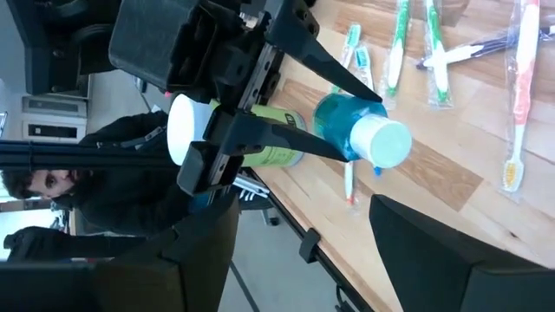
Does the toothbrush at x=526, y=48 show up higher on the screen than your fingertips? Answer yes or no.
yes

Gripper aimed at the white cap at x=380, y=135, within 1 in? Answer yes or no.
no

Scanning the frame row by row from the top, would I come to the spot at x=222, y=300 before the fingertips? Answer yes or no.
no

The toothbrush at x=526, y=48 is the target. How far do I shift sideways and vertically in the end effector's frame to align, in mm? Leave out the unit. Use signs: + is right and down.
[+220, -59]

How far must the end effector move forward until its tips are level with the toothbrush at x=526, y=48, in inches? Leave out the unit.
7.2

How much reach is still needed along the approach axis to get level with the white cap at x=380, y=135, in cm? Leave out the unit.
2.7

